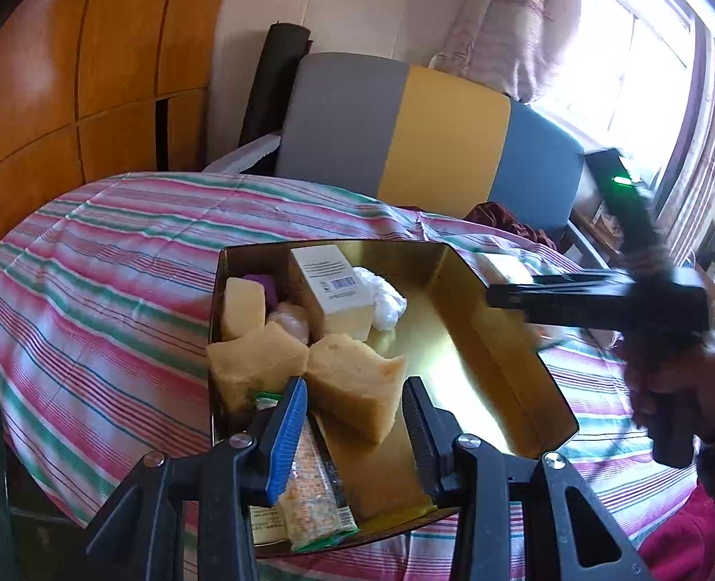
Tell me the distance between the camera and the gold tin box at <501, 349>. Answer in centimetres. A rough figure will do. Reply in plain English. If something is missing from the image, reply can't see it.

The gold tin box at <501, 349> appears at a camera distance of 29 centimeters.

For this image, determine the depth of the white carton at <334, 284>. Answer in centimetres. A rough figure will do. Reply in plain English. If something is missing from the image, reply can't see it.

The distance between the lens and the white carton at <334, 284> is 27 centimeters.

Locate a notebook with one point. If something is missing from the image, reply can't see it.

can't see it

